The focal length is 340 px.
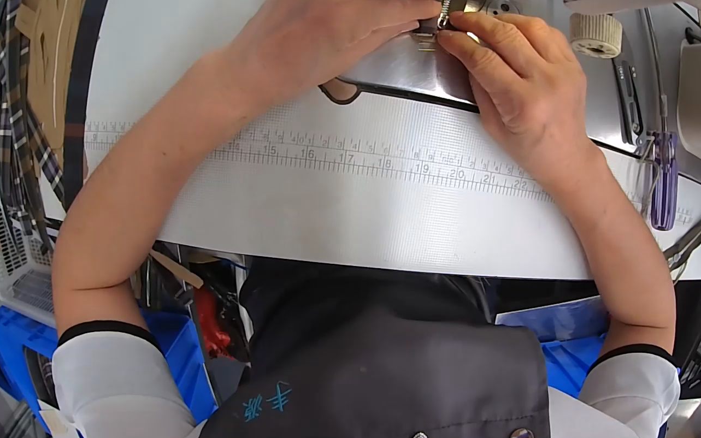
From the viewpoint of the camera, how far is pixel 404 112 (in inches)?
8.27

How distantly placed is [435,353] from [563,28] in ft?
0.818

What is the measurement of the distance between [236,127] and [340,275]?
0.235 meters

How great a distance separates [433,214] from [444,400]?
0.127 m

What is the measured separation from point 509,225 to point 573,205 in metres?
0.053

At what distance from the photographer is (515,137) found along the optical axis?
17.5 centimetres

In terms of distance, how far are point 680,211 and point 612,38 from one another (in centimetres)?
32.1

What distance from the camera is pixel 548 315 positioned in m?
0.586

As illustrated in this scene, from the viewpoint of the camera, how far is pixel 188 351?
20.67 inches

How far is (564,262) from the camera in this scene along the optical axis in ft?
0.797

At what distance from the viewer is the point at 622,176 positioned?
224mm

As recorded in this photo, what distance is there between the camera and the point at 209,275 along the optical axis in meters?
0.903

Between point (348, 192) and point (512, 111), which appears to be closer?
point (512, 111)

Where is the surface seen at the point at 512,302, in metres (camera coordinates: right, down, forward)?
(0.607, 0.323, 1.141)

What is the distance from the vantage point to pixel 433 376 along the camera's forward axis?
186 millimetres

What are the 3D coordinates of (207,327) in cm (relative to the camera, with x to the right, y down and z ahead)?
(-42.8, 31.5, 89.0)

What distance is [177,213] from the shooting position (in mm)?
226

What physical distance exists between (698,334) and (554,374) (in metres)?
1.776

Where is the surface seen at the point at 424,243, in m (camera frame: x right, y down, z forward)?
(0.053, 0.018, 0.237)
